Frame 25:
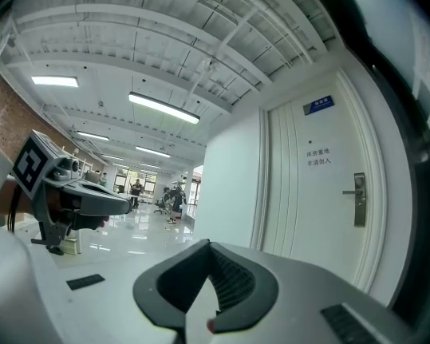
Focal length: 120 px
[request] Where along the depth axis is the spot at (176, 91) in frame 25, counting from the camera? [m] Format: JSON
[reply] {"result_m": 1.90}
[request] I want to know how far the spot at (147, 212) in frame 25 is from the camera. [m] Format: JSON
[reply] {"result_m": 4.01}
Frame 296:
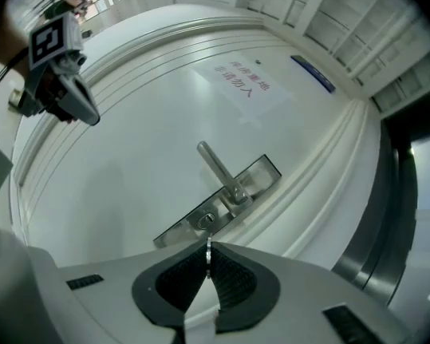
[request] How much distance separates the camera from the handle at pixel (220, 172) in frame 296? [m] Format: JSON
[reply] {"result_m": 0.21}
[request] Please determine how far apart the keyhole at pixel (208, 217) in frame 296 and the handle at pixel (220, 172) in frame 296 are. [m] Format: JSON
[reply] {"result_m": 0.11}
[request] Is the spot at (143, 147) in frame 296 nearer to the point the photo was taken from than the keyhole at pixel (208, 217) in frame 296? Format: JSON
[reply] {"result": false}
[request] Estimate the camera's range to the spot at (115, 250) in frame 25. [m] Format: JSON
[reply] {"result_m": 1.63}
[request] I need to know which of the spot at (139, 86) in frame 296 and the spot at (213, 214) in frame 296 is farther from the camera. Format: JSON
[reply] {"result": "spot at (139, 86) in frame 296"}
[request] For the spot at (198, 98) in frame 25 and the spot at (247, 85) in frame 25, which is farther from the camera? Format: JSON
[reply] {"result": "spot at (198, 98) in frame 25"}
